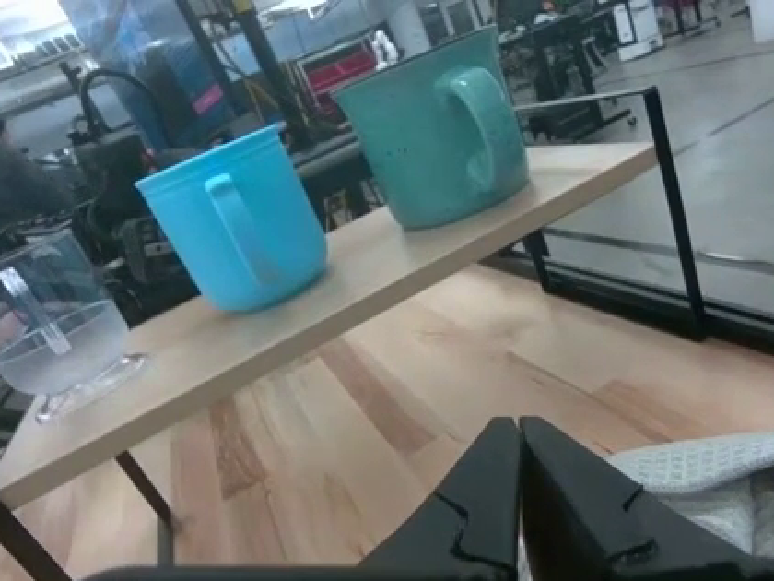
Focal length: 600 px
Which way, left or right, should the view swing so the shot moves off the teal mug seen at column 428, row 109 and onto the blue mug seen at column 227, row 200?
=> Left
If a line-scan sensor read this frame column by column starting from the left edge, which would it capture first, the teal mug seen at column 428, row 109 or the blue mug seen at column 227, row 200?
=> The blue mug
